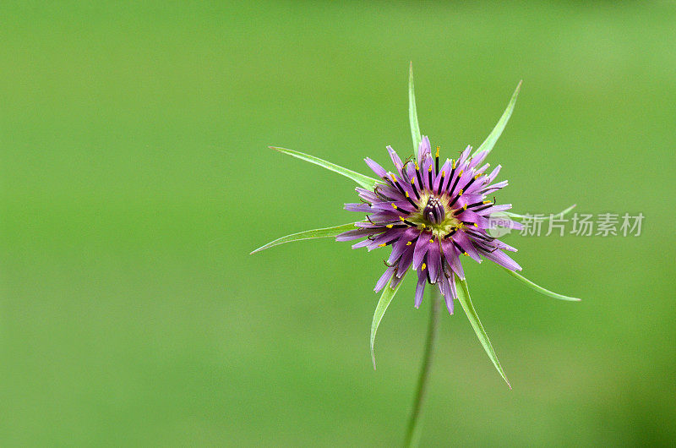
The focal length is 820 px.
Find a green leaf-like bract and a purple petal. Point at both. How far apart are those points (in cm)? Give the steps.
Green leaf-like bract: pixel (333, 167), depth: about 17.5 cm
Purple petal: pixel (502, 259), depth: about 17.6 cm
Difference across the image: about 4.1 cm
Depth difference = 17.6 - 17.5 = 0.1 cm
Total distance = sqrt(difference across the image^2 + depth difference^2) = sqrt(4.1^2 + 0.1^2) = 4.1 cm
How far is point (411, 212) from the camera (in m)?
0.180
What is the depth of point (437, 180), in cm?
18.3
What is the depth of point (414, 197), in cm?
18.0
